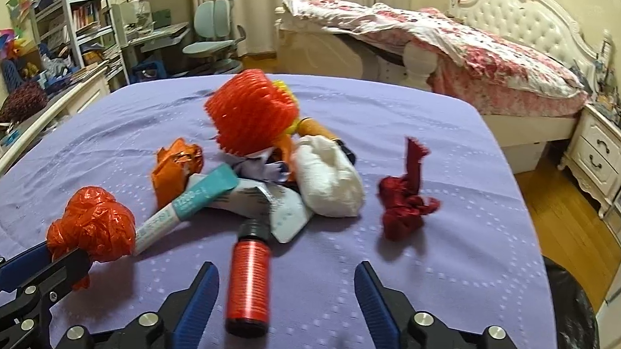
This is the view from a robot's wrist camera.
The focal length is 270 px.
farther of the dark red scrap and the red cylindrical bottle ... The dark red scrap.
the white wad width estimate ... 44 mm.
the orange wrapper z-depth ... 186 mm.
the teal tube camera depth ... 175 mm.
